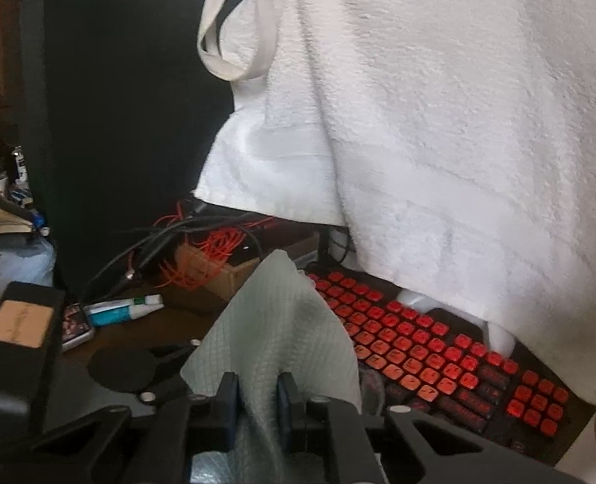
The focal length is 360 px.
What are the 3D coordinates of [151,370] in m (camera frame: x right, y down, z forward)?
(-0.086, 0.075, 0.196)

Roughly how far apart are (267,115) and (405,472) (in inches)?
15.93

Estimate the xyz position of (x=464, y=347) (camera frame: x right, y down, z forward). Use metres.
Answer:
(0.162, 0.094, 0.318)

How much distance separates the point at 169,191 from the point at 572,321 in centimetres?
49.5

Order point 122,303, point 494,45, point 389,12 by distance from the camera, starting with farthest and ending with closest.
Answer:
point 122,303 → point 389,12 → point 494,45

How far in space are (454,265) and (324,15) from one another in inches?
11.02

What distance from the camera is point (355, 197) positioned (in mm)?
372

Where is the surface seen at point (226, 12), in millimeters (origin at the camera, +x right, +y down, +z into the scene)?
(-82, -309, 413)

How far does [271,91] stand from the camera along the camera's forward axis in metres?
0.40

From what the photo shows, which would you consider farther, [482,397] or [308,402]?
[482,397]

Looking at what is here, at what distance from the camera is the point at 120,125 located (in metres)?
0.39

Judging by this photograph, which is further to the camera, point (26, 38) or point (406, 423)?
point (26, 38)

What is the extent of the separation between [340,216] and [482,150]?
0.20 meters

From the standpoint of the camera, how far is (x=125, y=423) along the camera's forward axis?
0.238 ft

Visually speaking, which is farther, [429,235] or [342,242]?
[342,242]

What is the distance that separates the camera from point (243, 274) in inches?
17.00

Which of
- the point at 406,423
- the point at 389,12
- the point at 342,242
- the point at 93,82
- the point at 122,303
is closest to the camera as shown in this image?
the point at 406,423

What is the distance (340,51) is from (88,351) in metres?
0.41

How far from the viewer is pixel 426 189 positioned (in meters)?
0.33

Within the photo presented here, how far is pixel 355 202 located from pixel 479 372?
20.5 centimetres

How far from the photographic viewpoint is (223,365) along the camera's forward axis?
0.446 ft

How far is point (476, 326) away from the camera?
362mm

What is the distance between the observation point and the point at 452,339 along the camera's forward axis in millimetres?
330
